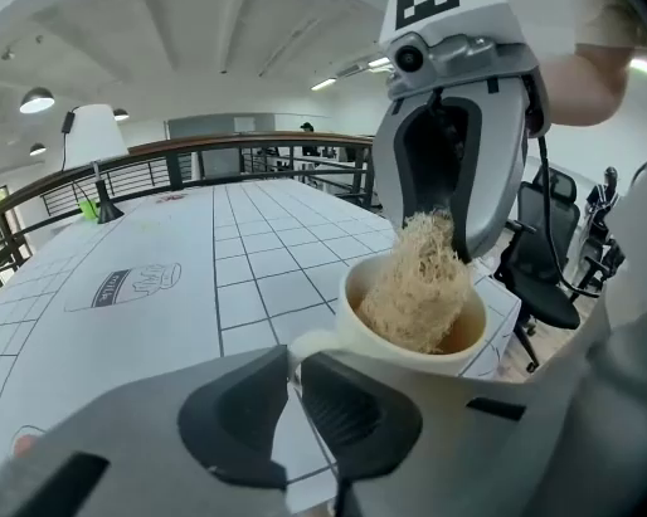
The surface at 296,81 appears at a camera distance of 419 centimetres.
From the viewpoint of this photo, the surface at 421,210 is 10 centimetres away.
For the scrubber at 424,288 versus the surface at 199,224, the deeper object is the surface at 199,224.
